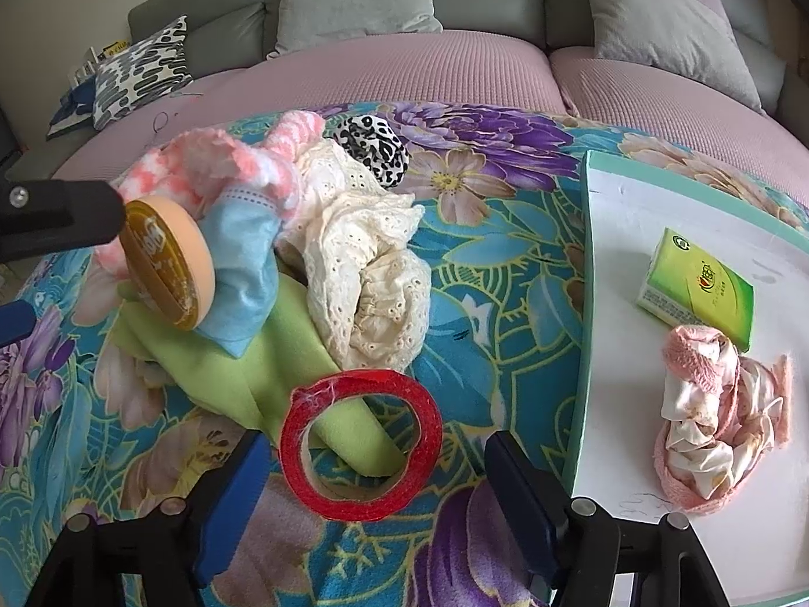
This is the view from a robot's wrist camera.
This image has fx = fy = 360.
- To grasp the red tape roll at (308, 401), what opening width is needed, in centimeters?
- That'd be about 5.5 cm.
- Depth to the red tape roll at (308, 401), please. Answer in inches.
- Estimated at 4.6 in.
